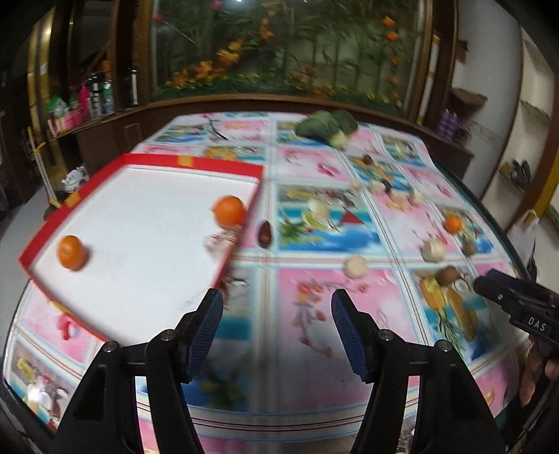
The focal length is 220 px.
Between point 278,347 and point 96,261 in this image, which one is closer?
point 278,347

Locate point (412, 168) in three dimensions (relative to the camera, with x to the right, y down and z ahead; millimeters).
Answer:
(314, -157, 411)

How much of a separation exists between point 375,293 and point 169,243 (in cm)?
19.9

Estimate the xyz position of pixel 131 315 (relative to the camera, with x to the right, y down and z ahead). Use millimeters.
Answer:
(-116, 63, 134)

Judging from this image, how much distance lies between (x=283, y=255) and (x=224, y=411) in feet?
0.473

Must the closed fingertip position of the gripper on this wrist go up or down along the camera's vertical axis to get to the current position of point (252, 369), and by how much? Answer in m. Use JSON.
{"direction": "down", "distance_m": 0.055}

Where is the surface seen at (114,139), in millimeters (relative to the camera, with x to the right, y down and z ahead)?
(-1015, -606, 957)

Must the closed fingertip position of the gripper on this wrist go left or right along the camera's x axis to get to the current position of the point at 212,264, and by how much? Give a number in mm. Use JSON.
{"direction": "left", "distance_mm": 56}

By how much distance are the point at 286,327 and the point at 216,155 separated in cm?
31.5

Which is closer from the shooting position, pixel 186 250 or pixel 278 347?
pixel 278 347

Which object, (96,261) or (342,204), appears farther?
(342,204)

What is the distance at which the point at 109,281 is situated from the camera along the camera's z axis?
0.489ft

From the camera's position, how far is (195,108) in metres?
1.033

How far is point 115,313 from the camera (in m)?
0.131

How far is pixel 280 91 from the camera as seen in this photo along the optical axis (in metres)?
1.057

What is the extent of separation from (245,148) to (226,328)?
33.3cm

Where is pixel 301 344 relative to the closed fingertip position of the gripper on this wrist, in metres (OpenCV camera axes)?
(0.018, 0.044, 0.011)

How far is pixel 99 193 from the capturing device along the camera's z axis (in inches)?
9.39

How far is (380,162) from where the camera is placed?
40.4 cm

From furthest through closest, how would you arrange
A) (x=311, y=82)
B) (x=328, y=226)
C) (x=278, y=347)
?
1. (x=311, y=82)
2. (x=328, y=226)
3. (x=278, y=347)

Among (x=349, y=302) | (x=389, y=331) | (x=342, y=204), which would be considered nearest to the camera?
(x=389, y=331)

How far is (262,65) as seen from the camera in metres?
0.955

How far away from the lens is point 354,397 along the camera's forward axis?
11.1 centimetres

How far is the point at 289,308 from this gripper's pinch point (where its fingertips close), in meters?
0.041

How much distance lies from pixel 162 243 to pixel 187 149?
260 millimetres

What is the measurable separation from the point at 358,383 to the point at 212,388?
0.100m

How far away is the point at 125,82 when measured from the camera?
2.845 feet
